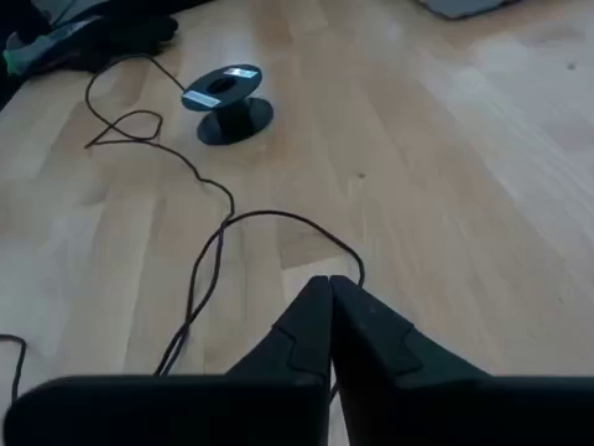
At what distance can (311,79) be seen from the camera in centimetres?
36.6

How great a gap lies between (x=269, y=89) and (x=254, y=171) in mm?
118

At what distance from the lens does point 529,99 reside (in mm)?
277

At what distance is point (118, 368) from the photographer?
203 millimetres

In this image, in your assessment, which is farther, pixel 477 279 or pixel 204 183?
pixel 204 183

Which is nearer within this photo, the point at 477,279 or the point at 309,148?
the point at 477,279

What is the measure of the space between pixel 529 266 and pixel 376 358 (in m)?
0.16

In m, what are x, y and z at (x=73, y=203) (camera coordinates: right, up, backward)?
(-0.177, 0.015, -0.313)

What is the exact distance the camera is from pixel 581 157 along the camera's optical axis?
9.07 inches

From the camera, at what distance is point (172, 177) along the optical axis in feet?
1.01

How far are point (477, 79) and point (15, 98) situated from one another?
1.787 ft

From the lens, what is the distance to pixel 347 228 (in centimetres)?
23.4

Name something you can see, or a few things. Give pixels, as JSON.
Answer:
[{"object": "wire", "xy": [206, 249]}]

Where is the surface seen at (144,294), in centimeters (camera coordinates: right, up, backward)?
(-8.9, -4.2, -23.3)

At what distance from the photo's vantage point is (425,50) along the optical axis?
0.35 meters

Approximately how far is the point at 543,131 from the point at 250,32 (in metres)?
0.35

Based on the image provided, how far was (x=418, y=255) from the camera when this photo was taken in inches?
8.26

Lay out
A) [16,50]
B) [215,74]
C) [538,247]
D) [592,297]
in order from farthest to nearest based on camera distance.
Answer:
[16,50], [215,74], [538,247], [592,297]
